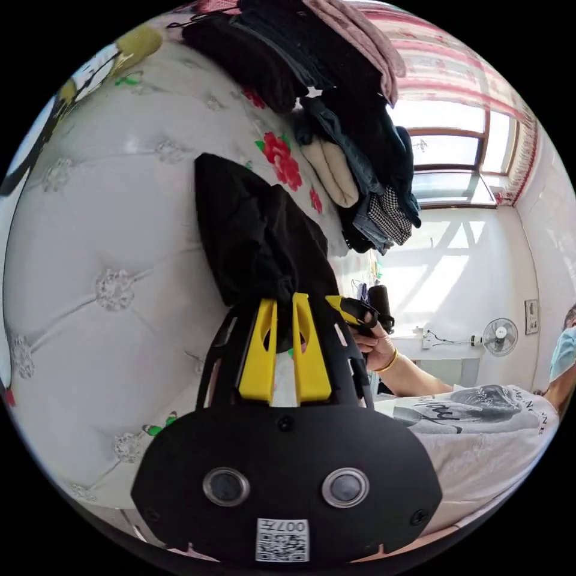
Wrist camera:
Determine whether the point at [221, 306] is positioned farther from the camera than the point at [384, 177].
no
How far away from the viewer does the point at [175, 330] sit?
12.9 cm
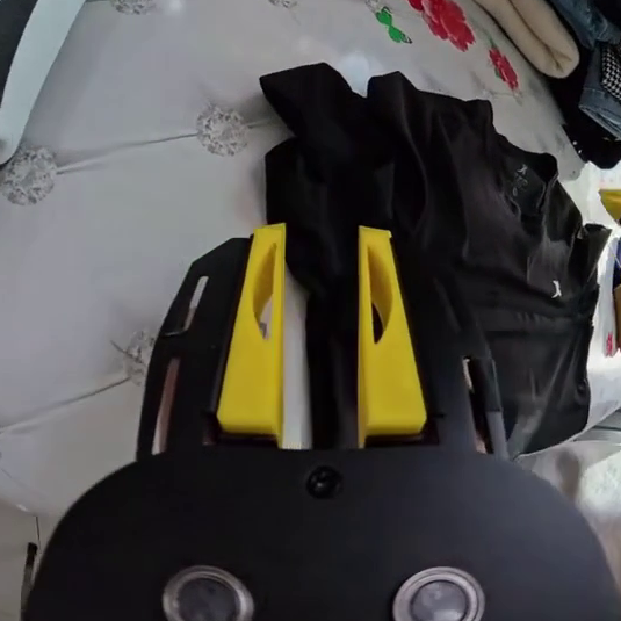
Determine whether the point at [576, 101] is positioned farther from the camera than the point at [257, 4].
yes
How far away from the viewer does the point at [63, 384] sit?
13.8 cm
